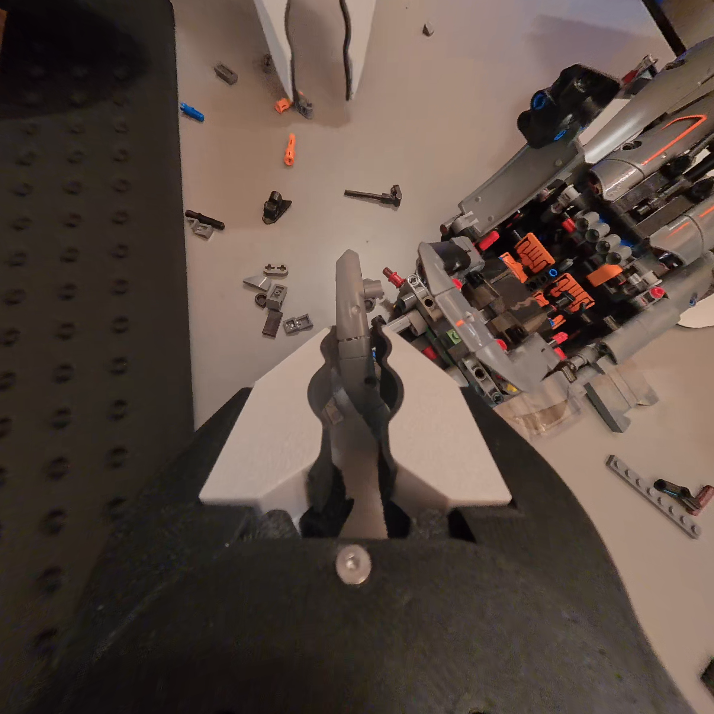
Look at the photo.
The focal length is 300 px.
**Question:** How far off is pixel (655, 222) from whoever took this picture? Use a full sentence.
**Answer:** The estimated depth of pixel (655, 222) from the camera is 0.151 m.

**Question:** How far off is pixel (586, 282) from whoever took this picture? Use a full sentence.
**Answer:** The estimated depth of pixel (586, 282) from the camera is 0.164 m.

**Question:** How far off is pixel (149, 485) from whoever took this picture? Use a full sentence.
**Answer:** The estimated depth of pixel (149, 485) from the camera is 0.065 m.

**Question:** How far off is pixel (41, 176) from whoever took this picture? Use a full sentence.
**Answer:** The estimated depth of pixel (41, 176) from the camera is 0.167 m.

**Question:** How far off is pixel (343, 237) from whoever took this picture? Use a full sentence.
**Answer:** The estimated depth of pixel (343, 237) from the camera is 0.208 m.

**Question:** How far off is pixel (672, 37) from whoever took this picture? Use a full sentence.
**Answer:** The estimated depth of pixel (672, 37) from the camera is 0.339 m.

